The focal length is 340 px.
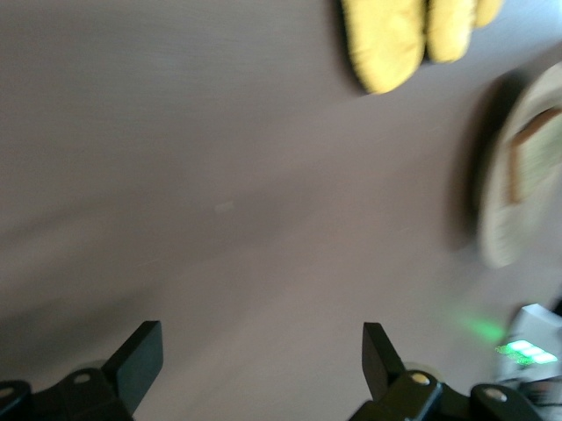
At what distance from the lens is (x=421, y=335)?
0.500 metres

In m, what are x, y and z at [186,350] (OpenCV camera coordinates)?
(-0.068, 0.095, 0.236)

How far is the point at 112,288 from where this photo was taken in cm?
19.2

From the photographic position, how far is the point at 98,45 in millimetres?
159

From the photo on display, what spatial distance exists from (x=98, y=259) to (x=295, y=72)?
0.172 m

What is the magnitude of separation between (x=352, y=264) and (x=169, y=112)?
0.227 m

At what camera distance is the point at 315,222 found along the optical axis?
28.8 centimetres

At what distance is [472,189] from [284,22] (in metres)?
0.390

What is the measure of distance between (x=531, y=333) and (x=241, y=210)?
0.922 m

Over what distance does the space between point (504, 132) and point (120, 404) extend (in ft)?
1.618

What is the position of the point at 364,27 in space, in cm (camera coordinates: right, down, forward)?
(5.9, -13.6, 24.5)

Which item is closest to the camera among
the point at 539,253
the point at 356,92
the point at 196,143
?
the point at 196,143

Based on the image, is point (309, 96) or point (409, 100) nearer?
point (309, 96)

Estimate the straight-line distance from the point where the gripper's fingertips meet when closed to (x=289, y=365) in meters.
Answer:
0.170

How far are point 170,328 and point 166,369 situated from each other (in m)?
0.031

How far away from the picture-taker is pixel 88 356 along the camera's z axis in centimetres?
19.2

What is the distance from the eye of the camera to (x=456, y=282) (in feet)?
1.750

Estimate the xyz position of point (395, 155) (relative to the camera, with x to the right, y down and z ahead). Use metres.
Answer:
(0.112, -0.059, 0.339)

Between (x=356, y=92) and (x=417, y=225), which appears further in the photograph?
(x=417, y=225)

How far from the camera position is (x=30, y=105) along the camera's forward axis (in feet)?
0.488

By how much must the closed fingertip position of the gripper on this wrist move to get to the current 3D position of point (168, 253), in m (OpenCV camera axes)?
(-0.061, -0.038, 0.044)

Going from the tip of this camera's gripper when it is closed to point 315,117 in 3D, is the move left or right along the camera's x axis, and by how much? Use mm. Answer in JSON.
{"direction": "right", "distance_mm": 35}

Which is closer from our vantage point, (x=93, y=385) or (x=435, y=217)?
(x=93, y=385)

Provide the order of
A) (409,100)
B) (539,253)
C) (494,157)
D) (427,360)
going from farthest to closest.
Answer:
(539,253) > (427,360) > (494,157) > (409,100)

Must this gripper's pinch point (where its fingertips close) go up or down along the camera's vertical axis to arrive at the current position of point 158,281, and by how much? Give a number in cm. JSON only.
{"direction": "up", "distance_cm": 2.1}

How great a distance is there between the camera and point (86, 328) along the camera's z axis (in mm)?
188

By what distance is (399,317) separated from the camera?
1.432 ft
